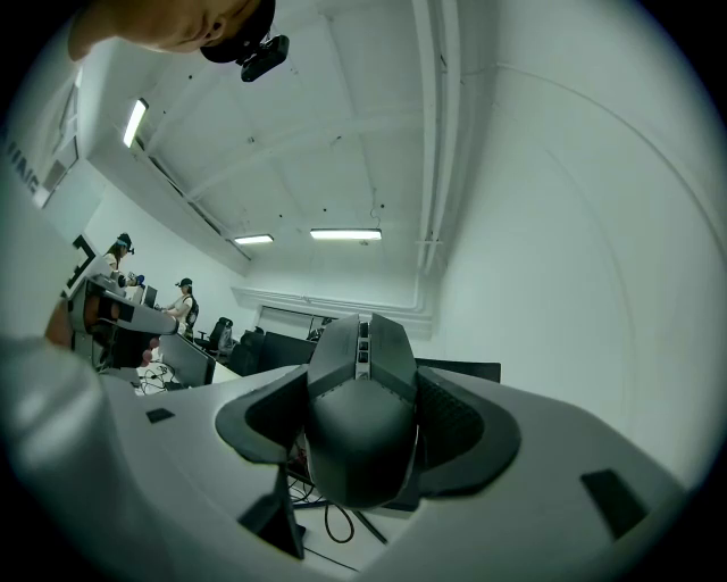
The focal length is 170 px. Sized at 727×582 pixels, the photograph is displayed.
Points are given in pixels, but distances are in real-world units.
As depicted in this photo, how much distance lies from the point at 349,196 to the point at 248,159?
1.79 m

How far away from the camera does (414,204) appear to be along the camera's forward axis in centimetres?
250.1

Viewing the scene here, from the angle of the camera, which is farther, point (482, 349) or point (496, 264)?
point (482, 349)

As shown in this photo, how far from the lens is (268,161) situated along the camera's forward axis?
7.029ft

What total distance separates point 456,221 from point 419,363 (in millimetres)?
2524

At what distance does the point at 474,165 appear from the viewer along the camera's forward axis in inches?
52.06

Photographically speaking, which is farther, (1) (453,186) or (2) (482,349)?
(1) (453,186)

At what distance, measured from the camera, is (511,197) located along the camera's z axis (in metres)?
0.78

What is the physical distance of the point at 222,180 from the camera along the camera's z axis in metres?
2.45

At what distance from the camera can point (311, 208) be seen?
119.40 inches

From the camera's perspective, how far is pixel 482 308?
1255 mm

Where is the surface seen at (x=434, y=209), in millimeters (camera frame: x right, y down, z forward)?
(903, -978, 1956)

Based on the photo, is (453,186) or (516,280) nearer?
(516,280)

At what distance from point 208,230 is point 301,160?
378.9 centimetres

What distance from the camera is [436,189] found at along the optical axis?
1706mm

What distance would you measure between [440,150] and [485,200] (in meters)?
0.65

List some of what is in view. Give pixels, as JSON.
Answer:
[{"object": "dark grey computer mouse", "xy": [361, 415]}]

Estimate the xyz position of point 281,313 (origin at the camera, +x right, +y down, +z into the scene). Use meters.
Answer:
(-2.292, 0.719, 4.554)
